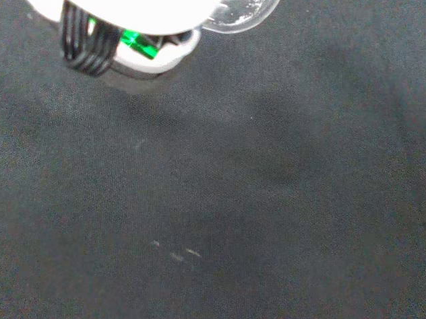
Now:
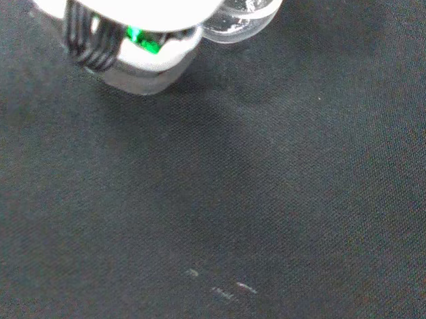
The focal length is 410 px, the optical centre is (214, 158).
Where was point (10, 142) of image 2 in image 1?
[23, 151]
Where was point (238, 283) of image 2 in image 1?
[188, 250]
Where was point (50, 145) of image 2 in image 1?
[52, 152]
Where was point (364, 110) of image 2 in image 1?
[287, 124]
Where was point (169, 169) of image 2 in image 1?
[139, 169]
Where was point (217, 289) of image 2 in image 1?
[172, 254]
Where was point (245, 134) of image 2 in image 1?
[197, 143]
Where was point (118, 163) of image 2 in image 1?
[102, 165]
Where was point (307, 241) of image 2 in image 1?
[239, 220]
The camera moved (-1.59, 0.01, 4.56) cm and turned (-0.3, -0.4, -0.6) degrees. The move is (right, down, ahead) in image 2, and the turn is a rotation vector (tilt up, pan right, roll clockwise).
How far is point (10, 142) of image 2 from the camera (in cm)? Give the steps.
In image 1: (23, 151)
Lens distortion: small
Corrected for the turn = (23, 151) rotated by (0.3, 0.4, 0.6) degrees = (27, 147)
Shift in x = 27 − 10 = 17 px
Pixels from centre = 27 − 214 = -187 px
Depth = (focal length × move right − pixels from centre × move ahead) ÷ shift = (410 × (-1.59) − (-187) × 4.56) ÷ 17 = (-651.9 − (-852.72)) ÷ 17 = 200.82 ÷ 17 = 11.8 cm
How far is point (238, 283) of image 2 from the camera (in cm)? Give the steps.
In image 1: (188, 250)
Lens distortion: small
Corrected for the turn = (188, 250) rotated by (0.3, 0.4, 0.6) degrees = (190, 247)
Shift in x = 190 − 238 = -48 px
Pixels from centre = 190 − 214 = -24 px
Depth = (focal length × move right − pixels from centre × move ahead) ÷ shift = (410 × (-1.59) − (-24) × 4.56) ÷ (-48) = (-651.9 − (-109.44)) ÷ (-48) = -542.46 ÷ (-48) = 11.3 cm
